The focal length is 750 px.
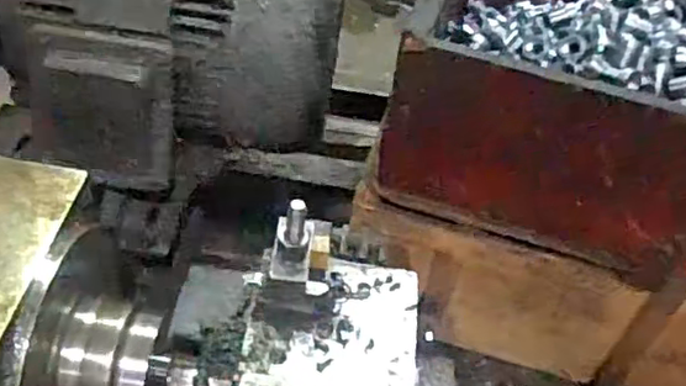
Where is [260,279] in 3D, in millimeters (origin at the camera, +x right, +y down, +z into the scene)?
(-56, 58, 501)

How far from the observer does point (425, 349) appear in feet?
1.843

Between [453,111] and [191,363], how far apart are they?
0.265 meters

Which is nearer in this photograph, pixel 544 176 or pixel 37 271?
pixel 37 271

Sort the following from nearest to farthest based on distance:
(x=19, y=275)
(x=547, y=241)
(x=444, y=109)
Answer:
(x=19, y=275) → (x=444, y=109) → (x=547, y=241)

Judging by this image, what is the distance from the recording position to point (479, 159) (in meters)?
0.588

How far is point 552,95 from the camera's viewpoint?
540mm

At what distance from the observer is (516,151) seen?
0.578 meters

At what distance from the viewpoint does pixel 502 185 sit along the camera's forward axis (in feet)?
1.973

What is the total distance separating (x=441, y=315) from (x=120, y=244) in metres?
0.307

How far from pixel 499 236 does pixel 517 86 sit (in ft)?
0.477

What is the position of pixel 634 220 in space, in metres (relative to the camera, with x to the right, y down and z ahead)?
(0.219, 0.020, 0.585)

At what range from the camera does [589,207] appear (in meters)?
0.594

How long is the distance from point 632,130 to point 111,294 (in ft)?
1.514

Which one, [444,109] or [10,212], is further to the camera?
[444,109]

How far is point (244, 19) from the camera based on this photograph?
0.646 metres

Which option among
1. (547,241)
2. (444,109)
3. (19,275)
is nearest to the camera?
(19,275)

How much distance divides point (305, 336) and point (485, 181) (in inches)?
7.91

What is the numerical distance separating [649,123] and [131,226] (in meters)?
0.450

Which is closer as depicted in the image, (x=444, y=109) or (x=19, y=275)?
(x=19, y=275)

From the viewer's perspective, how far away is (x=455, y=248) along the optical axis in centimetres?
65.3

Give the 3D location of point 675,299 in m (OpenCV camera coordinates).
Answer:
(0.263, 0.084, 0.618)

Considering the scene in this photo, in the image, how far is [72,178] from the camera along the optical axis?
0.439 metres
